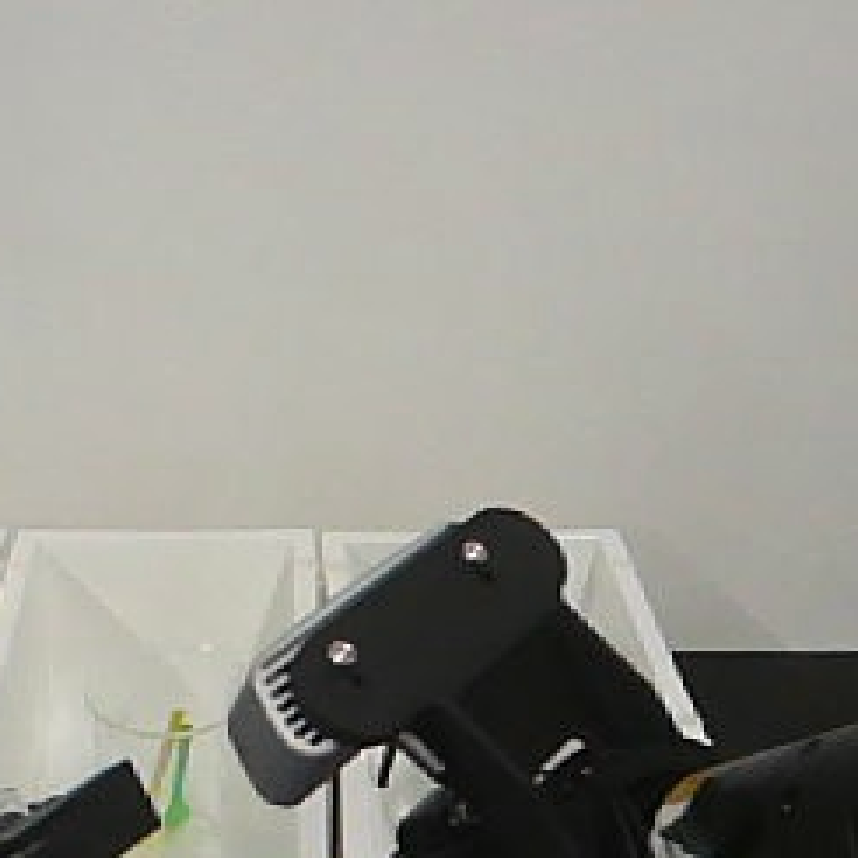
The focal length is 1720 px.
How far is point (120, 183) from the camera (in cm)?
87.1
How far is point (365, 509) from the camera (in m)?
0.95
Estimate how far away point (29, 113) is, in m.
0.86
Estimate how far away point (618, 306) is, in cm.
90.0
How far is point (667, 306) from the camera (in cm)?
90.0
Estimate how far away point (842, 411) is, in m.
0.93
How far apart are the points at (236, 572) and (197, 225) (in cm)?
17.9
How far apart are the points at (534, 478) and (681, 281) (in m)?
0.13
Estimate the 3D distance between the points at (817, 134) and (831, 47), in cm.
4.3
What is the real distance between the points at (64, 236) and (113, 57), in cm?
9.5
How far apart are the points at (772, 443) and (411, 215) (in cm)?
23.6
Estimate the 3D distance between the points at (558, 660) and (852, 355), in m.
0.63
